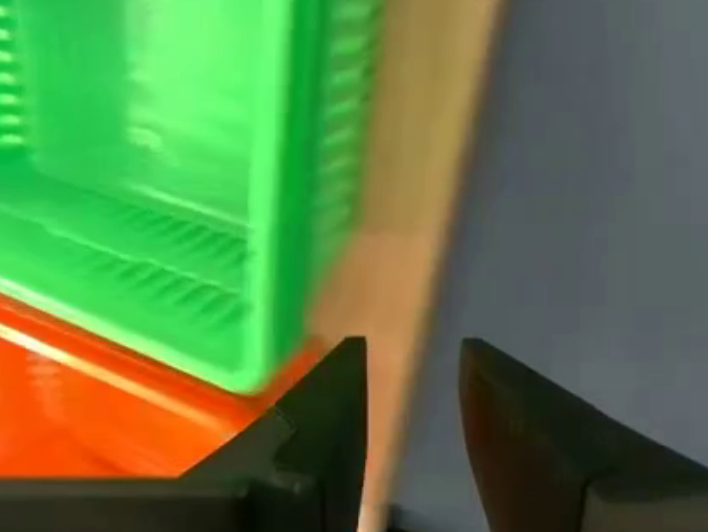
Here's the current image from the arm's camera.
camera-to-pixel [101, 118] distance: 245 mm
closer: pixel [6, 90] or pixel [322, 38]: pixel [322, 38]
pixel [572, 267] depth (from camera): 224 mm
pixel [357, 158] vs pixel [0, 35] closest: pixel [357, 158]
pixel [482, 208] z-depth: 233 mm
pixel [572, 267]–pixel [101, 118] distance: 210 mm
